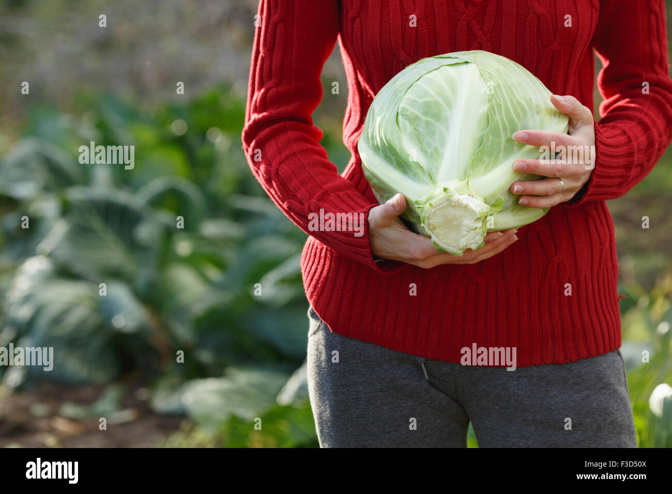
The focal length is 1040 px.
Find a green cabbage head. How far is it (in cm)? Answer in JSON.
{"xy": [456, 145], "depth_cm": 102.1}
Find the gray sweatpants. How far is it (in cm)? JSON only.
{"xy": [458, 398], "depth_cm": 117.5}
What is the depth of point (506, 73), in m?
1.056
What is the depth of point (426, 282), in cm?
116.6
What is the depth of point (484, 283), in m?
1.152
